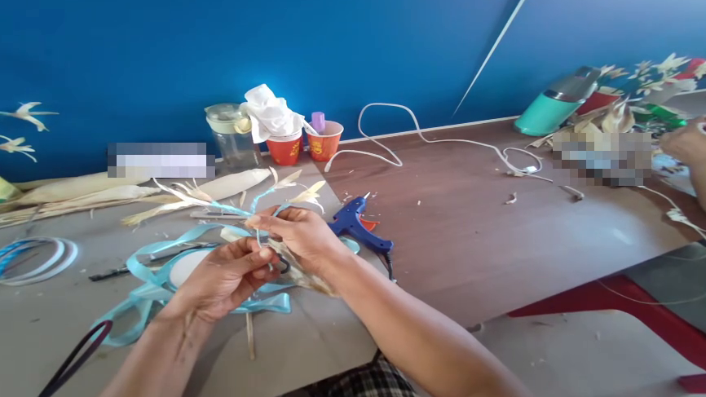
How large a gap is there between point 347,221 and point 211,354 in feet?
0.866

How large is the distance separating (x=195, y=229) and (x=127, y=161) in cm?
22.1

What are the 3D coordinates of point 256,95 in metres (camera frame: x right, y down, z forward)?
(-0.150, -0.211, 0.385)

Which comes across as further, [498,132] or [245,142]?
[498,132]

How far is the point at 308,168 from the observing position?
20.61 inches

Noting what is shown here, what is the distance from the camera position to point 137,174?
42.1cm

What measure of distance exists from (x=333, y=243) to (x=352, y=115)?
1.467 ft

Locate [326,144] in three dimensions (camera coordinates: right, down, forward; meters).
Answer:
(-0.052, -0.137, 0.498)

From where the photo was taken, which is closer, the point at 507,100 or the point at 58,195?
the point at 58,195

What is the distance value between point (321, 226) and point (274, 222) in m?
0.051

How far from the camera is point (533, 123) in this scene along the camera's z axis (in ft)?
2.278

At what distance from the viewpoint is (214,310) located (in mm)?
236

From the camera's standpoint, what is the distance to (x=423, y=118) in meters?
0.645

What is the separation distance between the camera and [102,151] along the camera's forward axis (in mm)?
390

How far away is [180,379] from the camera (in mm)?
213

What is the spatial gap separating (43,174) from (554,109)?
1017 millimetres

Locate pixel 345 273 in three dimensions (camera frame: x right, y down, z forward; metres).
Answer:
(-0.008, 0.100, 0.261)

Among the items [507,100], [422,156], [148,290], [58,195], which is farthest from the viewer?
[507,100]

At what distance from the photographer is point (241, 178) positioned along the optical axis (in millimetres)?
436

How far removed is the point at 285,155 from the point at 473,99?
476 mm

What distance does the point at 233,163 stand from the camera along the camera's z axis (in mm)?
471

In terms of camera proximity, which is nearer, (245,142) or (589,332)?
(245,142)

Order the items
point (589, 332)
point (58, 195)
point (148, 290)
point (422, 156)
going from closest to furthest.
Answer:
1. point (148, 290)
2. point (58, 195)
3. point (422, 156)
4. point (589, 332)
